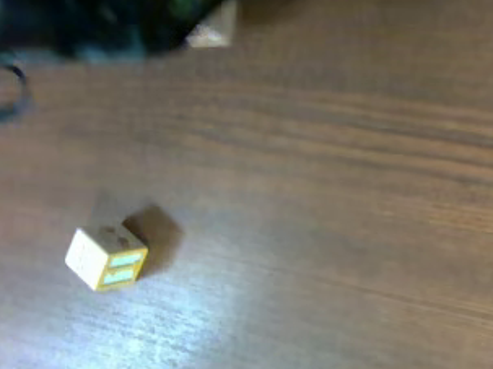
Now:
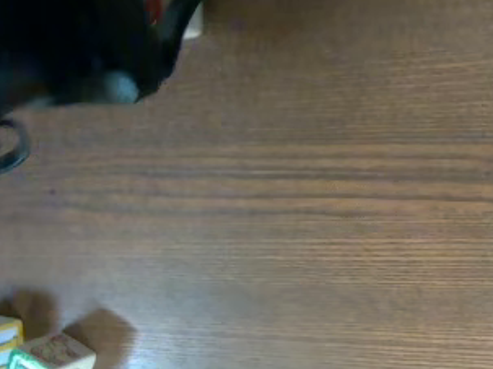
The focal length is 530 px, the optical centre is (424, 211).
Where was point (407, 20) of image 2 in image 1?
out of view
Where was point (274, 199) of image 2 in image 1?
[391, 154]
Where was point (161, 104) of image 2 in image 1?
[296, 46]
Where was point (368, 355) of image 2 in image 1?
[461, 324]
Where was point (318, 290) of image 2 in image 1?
[421, 251]
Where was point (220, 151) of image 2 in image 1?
[345, 99]
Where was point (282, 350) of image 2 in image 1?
[375, 304]
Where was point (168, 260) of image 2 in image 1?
[278, 199]
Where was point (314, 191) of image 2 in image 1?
[434, 152]
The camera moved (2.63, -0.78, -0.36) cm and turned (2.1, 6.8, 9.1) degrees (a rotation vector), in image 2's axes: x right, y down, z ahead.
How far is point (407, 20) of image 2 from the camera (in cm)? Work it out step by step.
Same point in image 1: out of view, so can't triangulate
Depth by eye ~ 26.4 cm
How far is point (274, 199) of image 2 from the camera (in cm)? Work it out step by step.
Same point in image 1: (391, 154)
Lens distortion: small
With the camera's turn undone = (391, 154) rotated by (-2.1, -6.8, -9.1) degrees = (320, 184)
Disparity in x = 320 - 274 = 46 px
Pixels from centre = 320 - 424 = -104 px
Depth = (focal length * move right - pixels from centre * move ahead) / disparity = (530 * 2.63 - (-104) * (-0.36)) / 46 = (1393.9 - 37.44) / 46 = 1356.46 / 46 = 29.5 cm
